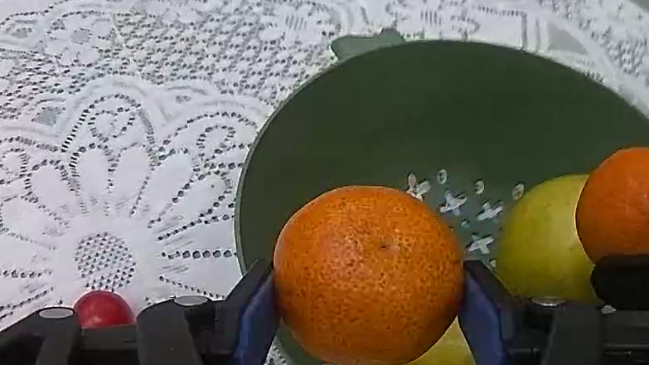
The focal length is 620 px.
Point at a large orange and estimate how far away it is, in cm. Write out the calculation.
Position in the image: (370, 269)
Edge pixels: (274, 277), (462, 277)
Apparent span = 462 - 274 = 188 px
Real span ≈ 4.2 cm
Distance from the camera = focal length × real span / apparent span = 620 × 4.2 / 188 = 13.9 cm
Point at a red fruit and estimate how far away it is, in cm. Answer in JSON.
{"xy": [98, 309], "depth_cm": 23.6}
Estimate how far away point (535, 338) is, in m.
0.106
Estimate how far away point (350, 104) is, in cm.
27.9
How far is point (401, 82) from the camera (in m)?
0.291
